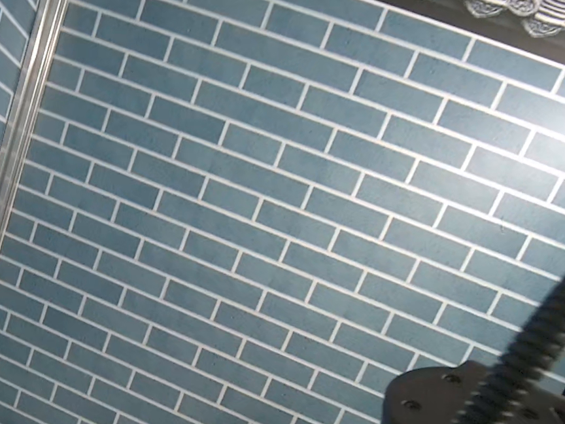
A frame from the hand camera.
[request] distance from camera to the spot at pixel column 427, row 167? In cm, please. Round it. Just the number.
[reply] 76
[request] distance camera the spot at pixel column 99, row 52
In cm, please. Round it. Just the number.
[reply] 70
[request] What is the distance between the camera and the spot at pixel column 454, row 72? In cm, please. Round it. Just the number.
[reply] 77
